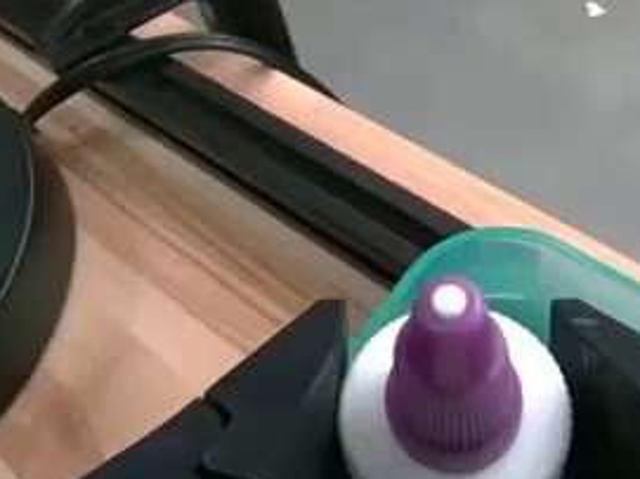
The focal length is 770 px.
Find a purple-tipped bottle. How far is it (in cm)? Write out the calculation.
Position in the image: (452, 383)
Opposite edges: (390, 373), (516, 373)
Size in the image = 516 - 390 = 126 px
Real size ≈ 1.3 cm
Depth = focal length · real size / size in the image = 770 · 1.3 / 126 = 7.9 cm
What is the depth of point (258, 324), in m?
0.211
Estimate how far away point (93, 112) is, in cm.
26.6
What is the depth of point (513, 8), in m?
1.541
